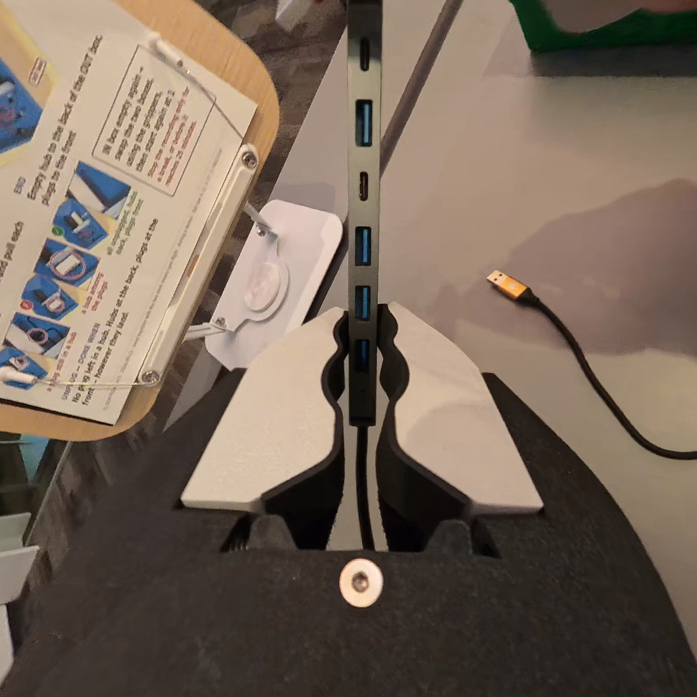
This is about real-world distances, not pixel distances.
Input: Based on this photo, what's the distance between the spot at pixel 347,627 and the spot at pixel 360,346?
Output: The distance is about 8.5 centimetres.
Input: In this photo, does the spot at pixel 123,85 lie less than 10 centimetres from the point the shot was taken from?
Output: Nope.
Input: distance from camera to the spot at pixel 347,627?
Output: The camera is 4.7 centimetres from the spot at pixel 347,627.
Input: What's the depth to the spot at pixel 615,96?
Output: It's about 24.9 centimetres away.
